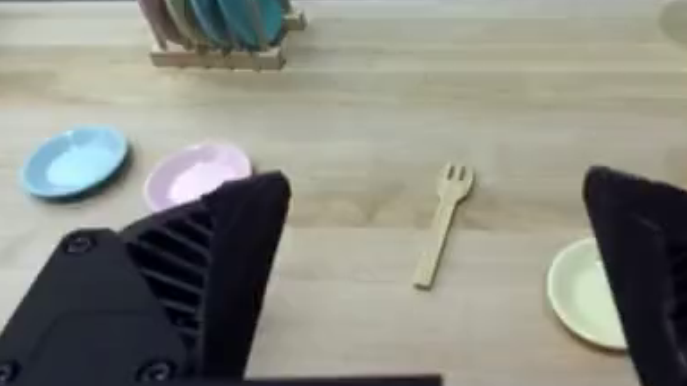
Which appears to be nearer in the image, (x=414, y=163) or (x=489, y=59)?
(x=414, y=163)

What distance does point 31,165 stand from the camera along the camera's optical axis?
0.549 meters

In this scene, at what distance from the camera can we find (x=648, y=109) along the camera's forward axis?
500 mm

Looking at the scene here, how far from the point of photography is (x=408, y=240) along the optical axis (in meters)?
0.450

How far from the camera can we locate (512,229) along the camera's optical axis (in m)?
0.441

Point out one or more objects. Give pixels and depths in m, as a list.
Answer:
- pink plate (192, 174): 0.521 m
- fork (446, 224): 0.447 m

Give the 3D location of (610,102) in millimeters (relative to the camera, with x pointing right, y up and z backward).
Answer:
(219, 74, -512)

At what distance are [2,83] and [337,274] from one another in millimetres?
414

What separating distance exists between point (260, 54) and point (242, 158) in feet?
0.440

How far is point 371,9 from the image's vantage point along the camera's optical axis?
664mm

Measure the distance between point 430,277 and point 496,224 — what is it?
65mm

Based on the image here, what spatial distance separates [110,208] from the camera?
1.695 ft

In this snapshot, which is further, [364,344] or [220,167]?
[220,167]

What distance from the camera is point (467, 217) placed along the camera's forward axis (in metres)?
0.454

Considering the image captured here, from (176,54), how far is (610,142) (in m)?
0.399

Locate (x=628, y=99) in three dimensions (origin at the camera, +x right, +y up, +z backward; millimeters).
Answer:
(235, 77, -512)

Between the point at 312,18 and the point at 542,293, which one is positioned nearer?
the point at 542,293

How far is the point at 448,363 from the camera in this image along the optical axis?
384 millimetres
